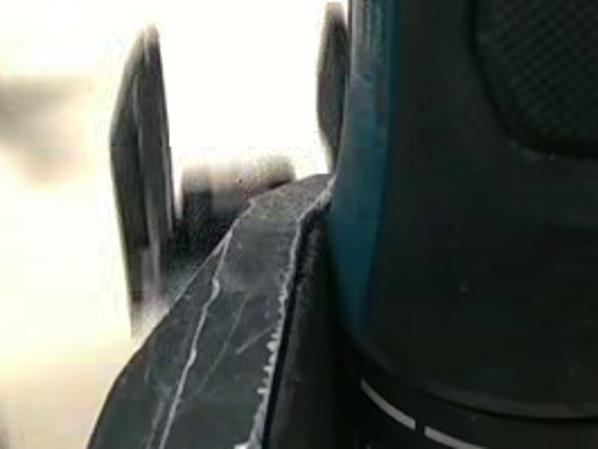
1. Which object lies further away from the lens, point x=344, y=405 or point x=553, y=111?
Point x=344, y=405.
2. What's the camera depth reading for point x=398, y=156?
2.7 inches.
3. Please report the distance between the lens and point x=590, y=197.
2.5 inches.
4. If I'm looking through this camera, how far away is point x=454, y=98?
2.5 inches.
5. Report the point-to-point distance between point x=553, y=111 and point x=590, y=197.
0.3 inches.
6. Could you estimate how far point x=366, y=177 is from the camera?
2.9 inches.
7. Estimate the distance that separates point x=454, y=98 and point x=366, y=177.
0.5 inches.
